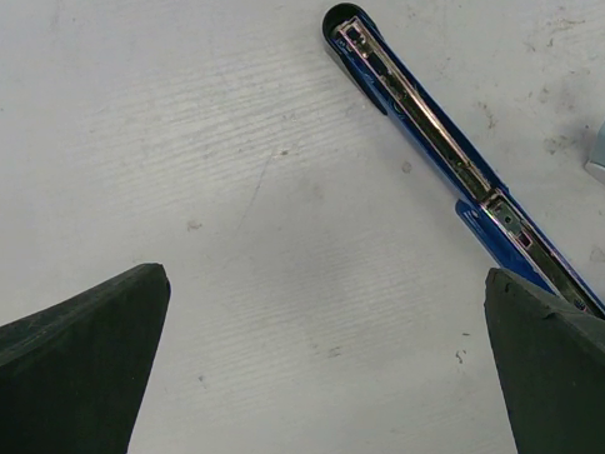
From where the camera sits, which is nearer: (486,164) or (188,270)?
(486,164)

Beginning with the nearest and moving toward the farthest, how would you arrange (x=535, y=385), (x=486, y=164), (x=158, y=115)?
(x=535, y=385), (x=486, y=164), (x=158, y=115)

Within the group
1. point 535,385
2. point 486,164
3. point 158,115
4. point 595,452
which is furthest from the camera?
point 158,115

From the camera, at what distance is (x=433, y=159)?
12.47 inches

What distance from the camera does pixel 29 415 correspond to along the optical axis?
0.292 ft

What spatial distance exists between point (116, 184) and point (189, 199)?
0.044 metres

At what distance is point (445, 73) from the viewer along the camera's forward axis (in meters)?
0.330

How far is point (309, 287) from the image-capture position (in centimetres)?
34.7

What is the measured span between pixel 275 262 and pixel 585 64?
23.5 centimetres

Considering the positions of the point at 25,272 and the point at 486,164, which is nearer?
the point at 486,164

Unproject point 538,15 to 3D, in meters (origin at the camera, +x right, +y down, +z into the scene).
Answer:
(0.148, -0.133, 0.326)

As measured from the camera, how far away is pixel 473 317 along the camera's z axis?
35.1cm

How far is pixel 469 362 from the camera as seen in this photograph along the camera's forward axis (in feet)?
1.164

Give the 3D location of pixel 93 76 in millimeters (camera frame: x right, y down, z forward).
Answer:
(-124, -89, 329)

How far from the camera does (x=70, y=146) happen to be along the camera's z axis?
0.334 m

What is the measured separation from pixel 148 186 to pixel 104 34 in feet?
0.305

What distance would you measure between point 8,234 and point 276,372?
0.185m

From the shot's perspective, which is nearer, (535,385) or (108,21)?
(535,385)

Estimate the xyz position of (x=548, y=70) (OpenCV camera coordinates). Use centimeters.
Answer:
(15.7, -9.9, 33.0)

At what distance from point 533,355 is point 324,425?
274 millimetres

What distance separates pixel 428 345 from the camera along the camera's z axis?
0.353 m

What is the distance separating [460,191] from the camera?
12.63 inches

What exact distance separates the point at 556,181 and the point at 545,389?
0.893 feet
